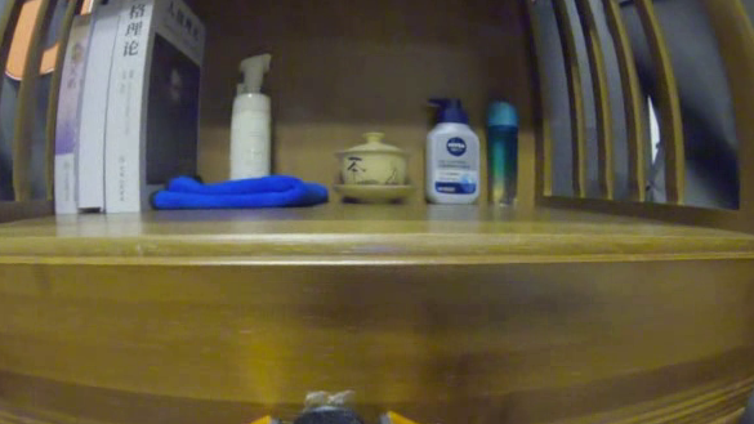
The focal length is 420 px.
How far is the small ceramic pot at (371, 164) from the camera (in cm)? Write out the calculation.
Physical size ~ 6.9 cm
Opposite edges: (338, 159), (406, 159)
Size in pixels = 406 - 338 = 68 px
Depth = focal length * physical size / size in pixels = 420 * 6.9 / 68 = 42.6 cm
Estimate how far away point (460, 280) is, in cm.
13.1
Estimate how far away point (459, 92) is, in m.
0.46
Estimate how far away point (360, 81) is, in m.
0.46
